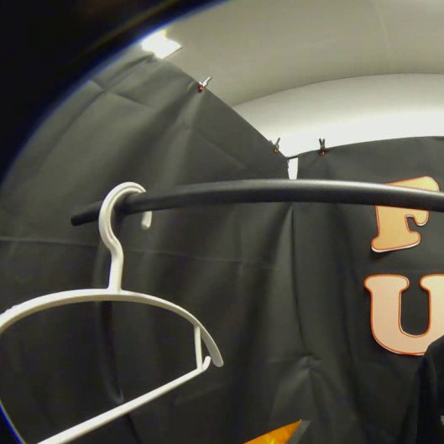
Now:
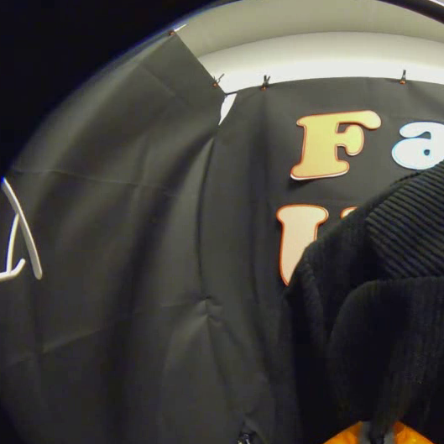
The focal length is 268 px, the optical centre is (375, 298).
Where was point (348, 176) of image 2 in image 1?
[421, 246]
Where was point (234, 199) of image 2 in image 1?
[323, 268]
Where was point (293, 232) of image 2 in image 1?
[380, 298]
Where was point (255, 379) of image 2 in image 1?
[350, 418]
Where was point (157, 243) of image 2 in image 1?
[262, 310]
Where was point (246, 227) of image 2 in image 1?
[336, 293]
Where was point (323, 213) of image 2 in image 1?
[404, 281]
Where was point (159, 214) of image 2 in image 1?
[260, 285]
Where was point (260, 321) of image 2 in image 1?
[356, 371]
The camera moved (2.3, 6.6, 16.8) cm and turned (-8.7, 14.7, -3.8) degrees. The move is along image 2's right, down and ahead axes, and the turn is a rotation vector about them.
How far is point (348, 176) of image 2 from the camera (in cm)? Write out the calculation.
In image 1: (421, 246)
Lens distortion: too large to triangulate
Estimated depth ~ 70.1 cm
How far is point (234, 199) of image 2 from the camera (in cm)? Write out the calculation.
In image 1: (323, 268)
Lens distortion: too large to triangulate
Estimated depth ~ 71.9 cm
